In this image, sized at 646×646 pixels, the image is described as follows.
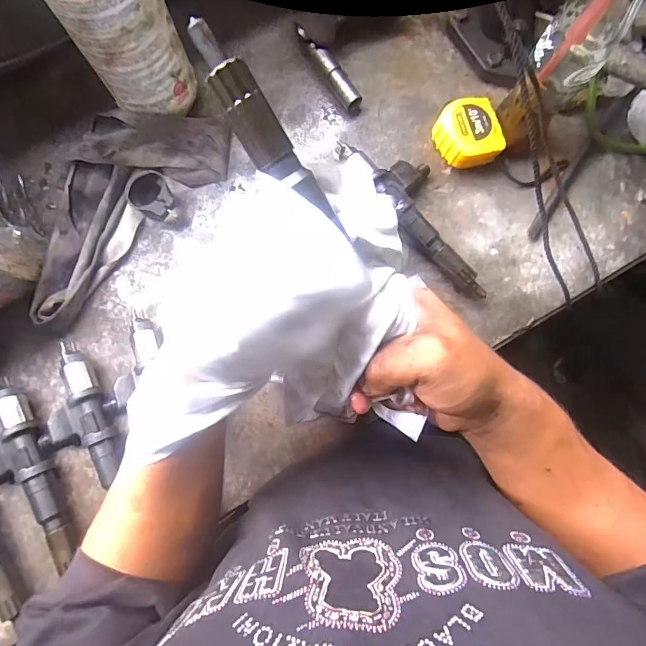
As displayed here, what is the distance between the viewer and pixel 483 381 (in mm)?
212

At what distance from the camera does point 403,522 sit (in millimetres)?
232

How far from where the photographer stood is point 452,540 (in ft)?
0.699

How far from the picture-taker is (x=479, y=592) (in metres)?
0.177

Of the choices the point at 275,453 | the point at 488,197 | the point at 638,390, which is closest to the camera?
the point at 275,453

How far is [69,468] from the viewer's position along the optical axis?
392 millimetres

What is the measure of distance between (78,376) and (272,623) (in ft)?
1.009

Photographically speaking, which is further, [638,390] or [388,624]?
[638,390]

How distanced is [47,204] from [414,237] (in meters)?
0.385

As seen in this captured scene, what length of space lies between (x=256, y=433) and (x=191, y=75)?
36.3 centimetres

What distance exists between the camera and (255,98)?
181 millimetres

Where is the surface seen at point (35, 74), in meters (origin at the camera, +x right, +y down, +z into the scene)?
(-0.320, -0.276, 0.457)

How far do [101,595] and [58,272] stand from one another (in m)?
0.296

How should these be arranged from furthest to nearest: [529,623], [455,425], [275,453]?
[275,453] > [455,425] > [529,623]

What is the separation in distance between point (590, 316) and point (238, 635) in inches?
51.57

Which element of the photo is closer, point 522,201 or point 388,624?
point 388,624

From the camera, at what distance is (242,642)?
164 millimetres

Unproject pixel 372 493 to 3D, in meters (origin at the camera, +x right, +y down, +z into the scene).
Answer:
(0.032, 0.110, 0.266)

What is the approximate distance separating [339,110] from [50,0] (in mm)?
260

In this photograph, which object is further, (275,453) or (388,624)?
(275,453)

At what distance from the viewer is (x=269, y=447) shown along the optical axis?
39.4 cm

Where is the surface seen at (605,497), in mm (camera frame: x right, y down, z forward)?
(172, 106, 250)

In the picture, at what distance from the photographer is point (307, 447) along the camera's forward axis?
39.7 centimetres
